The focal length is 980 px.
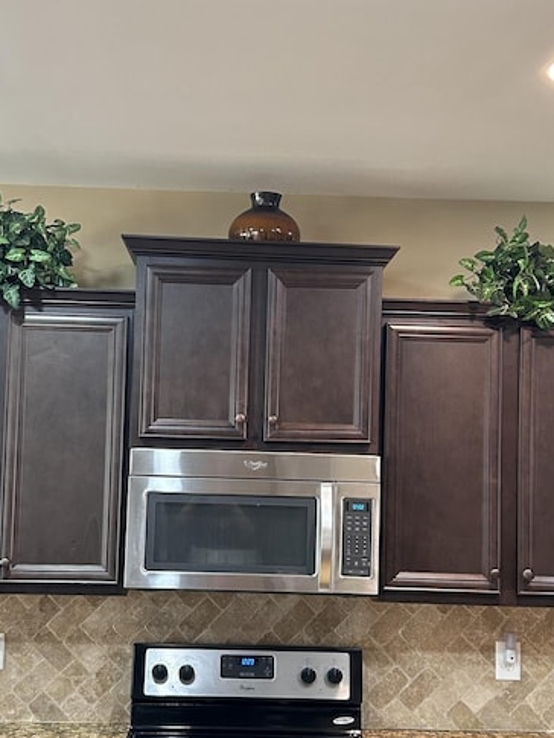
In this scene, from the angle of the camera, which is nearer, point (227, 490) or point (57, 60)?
point (57, 60)

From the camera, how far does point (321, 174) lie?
3.09m

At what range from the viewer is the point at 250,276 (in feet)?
9.45

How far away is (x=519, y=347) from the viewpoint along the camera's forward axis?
117 inches

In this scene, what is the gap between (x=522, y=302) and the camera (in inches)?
115

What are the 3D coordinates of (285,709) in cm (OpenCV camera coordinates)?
(3, 105, 298)

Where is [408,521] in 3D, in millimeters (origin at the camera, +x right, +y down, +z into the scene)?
(389, 451, 2893)

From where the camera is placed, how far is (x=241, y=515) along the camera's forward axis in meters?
2.81

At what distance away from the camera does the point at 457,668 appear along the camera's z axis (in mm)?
3135

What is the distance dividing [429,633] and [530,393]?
847mm

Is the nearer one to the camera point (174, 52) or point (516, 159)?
point (174, 52)

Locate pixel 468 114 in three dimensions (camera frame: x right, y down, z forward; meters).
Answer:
(0.50, -0.66, 2.58)

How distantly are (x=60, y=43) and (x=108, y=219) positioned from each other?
109cm

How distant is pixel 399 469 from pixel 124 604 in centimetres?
98

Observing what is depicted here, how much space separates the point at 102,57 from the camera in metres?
2.26

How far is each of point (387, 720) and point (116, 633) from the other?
91cm

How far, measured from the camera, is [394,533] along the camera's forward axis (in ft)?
9.48

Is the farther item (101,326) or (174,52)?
(101,326)

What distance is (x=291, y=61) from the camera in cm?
227

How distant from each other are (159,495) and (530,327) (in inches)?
47.7

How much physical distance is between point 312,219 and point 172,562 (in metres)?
1.24
